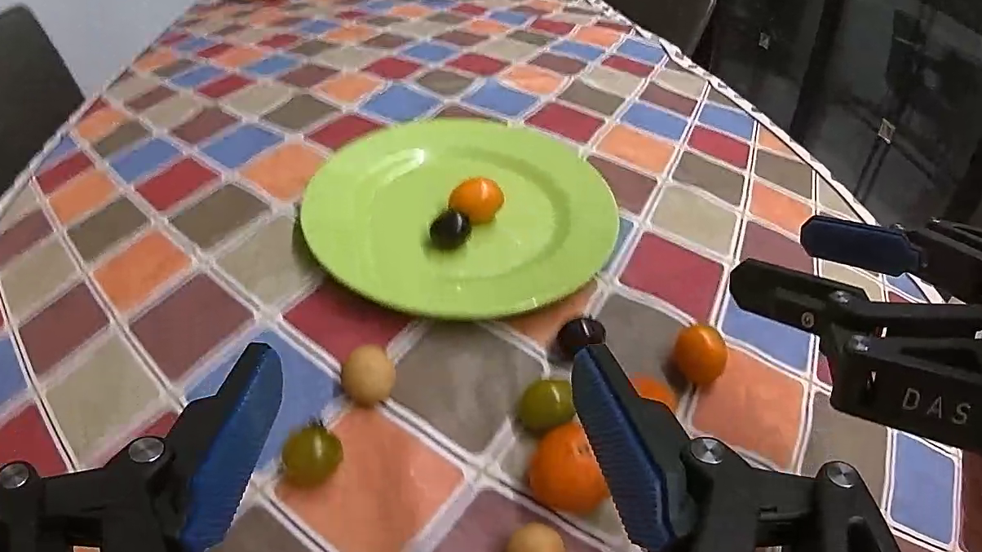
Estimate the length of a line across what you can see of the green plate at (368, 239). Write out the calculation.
Real size ~ 22.0 cm
Edge pixels: (297, 213), (621, 225)
Size in the image = sqrt((621 - 297)**2 + (225 - 213)**2) = 324 px
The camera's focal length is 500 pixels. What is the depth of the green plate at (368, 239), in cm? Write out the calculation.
Distance = focal length * real size / size in the image = 500 * 22.0 / 324 = 34.0 cm
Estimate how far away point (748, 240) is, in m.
0.338
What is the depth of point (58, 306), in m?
0.288
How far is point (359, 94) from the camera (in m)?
0.535
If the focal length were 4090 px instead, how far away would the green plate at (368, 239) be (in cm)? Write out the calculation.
Distance = focal length * real size / size in the image = 4090 * 22.0 / 324 = 277.7 cm
